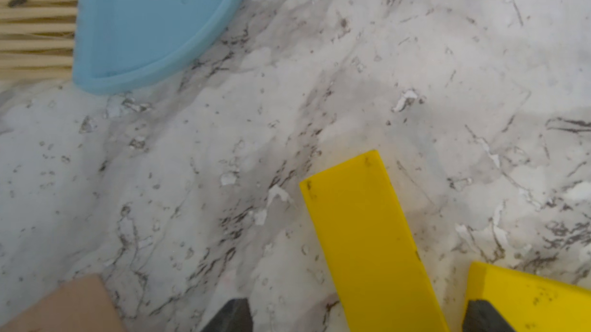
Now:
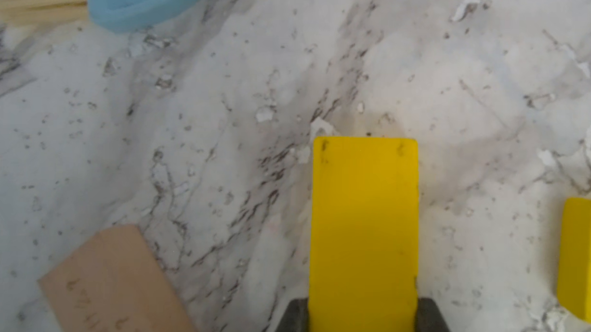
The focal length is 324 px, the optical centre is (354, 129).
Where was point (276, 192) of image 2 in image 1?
[233, 250]
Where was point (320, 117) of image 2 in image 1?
[277, 185]
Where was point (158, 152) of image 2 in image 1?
[126, 207]
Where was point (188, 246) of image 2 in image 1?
[147, 296]
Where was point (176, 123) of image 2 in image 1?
[145, 181]
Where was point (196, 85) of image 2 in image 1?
[167, 148]
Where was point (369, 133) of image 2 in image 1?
hidden
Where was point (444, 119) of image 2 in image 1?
hidden
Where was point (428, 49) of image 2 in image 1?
[373, 133]
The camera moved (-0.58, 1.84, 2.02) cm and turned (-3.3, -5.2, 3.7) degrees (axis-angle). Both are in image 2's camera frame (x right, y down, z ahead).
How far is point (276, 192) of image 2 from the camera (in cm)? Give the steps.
Match in image 1: (233, 250)
Lens distortion: small, but non-square pixels can throw off triangulation
Depth ≈ 11.0 cm
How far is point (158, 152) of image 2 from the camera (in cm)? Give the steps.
Match in image 1: (126, 207)
Lens distortion: small
Corrected for the turn = (126, 207) rotated by (3.3, 5.2, -3.7) degrees = (174, 196)
Disparity in y = 196 - 152 = 44 px
Pixels from centre = 196 - 129 = 67 px
Depth = (focal length × move down - pixels from centre × move ahead) / disparity = (324 × 1.84 - 67 × 2.02) / 44 = (596.16 - 135.34) / 44 = 460.82 / 44 = 10.5 cm
